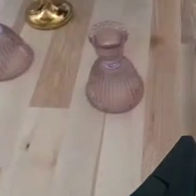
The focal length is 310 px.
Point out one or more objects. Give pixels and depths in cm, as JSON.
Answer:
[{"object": "pink holders", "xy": [112, 67], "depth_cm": 33.0}]

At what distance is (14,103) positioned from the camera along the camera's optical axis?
1.244ft

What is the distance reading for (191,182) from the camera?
0.223ft

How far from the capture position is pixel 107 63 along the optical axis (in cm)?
32.7

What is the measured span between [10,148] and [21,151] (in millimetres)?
12

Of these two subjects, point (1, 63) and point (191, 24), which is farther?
point (191, 24)

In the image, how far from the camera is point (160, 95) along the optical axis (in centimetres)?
36.2

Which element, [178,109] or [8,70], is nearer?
[178,109]

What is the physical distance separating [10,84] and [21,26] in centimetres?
10.2

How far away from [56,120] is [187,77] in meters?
0.17

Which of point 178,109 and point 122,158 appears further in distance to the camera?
point 178,109

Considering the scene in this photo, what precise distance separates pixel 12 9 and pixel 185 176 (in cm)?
45.7

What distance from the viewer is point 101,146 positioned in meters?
0.33

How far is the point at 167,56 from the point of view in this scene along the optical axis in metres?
0.40

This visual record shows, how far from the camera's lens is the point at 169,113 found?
347 mm

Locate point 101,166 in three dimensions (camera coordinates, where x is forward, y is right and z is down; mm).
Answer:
(320, 5, 70)

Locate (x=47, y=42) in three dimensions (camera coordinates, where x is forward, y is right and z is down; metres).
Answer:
(0.434, -0.064, -0.074)

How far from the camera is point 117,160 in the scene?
0.32 m
